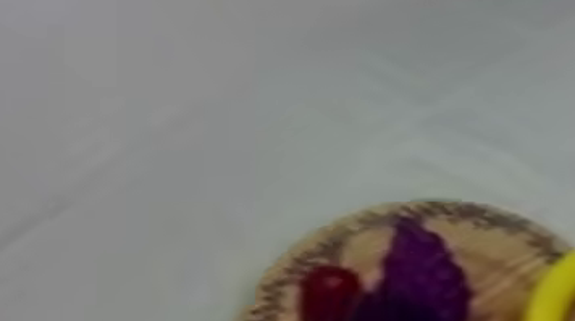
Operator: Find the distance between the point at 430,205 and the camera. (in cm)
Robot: Roughly 59.1 centimetres.
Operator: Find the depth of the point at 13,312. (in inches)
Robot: I'd estimate 23.7 inches.
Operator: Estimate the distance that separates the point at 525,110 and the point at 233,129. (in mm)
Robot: Around 352 millimetres.
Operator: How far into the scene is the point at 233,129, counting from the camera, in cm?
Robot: Looks like 77.1 centimetres.
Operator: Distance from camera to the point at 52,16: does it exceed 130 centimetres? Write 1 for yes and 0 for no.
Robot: 0
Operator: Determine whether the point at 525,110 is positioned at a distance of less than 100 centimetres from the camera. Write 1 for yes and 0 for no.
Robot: 1
